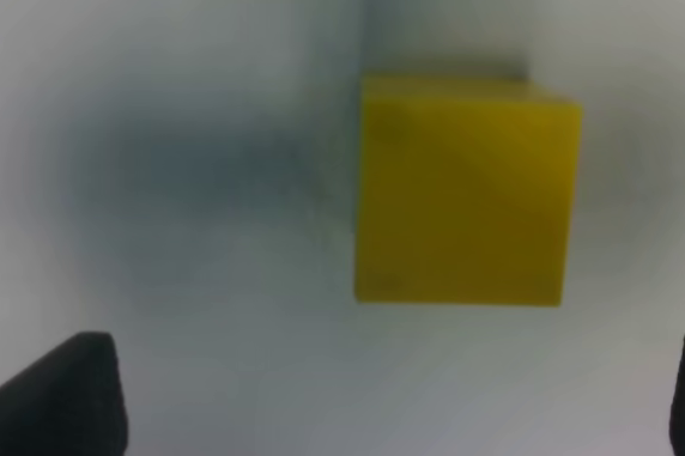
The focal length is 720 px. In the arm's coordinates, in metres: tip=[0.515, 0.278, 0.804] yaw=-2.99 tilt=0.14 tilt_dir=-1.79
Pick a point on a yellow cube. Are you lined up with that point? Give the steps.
Yellow cube: at (467, 202)
Spot straight below the gripper: (401, 319)
Error right in the image ≈ 0.013 m
Error up in the image ≈ 0.022 m
Image right, in the arm's axes = (cos(yaw), sin(yaw)) = (cos(-2.99), sin(-2.99)) = (-0.989, -0.151)
Image up, in the arm's axes = (-sin(yaw), cos(yaw)) = (0.151, -0.989)
Move = error right * image right + error up * image up = 0.013 * (-0.989, -0.151) + 0.022 * (0.151, -0.989) = (-0.010, -0.024) m
Target = tip + move = (0.515, 0.278) + (-0.010, -0.024) = (0.505, 0.254) m
Length of the move = sqrt((-0.010)^2 + (-0.024)^2) = 0.026 m
Lined up (within 0.02 m)? 0.026 >= 0.02, so no
